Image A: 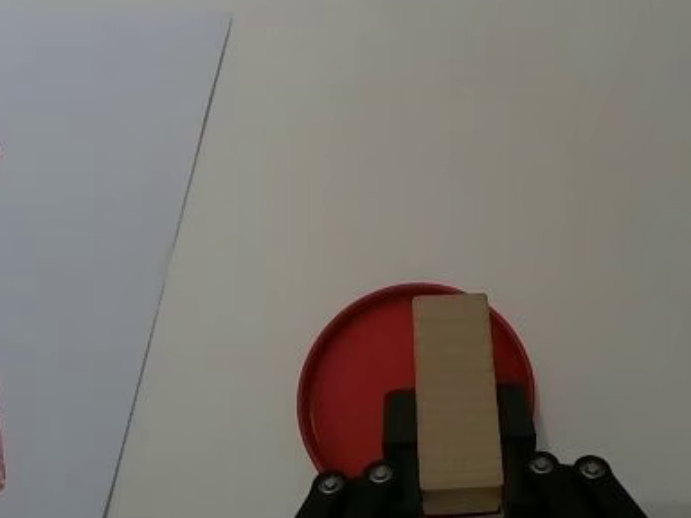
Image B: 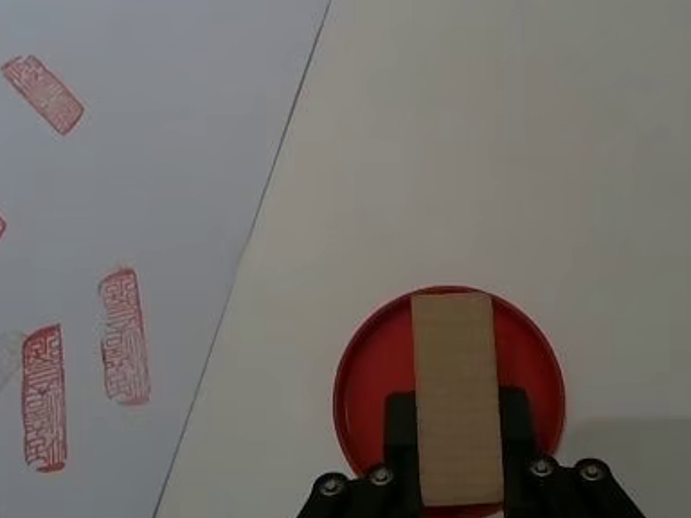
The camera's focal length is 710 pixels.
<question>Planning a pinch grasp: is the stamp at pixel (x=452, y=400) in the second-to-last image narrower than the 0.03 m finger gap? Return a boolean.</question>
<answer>True</answer>
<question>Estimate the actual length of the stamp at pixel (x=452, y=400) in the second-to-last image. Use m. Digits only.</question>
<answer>0.048</answer>
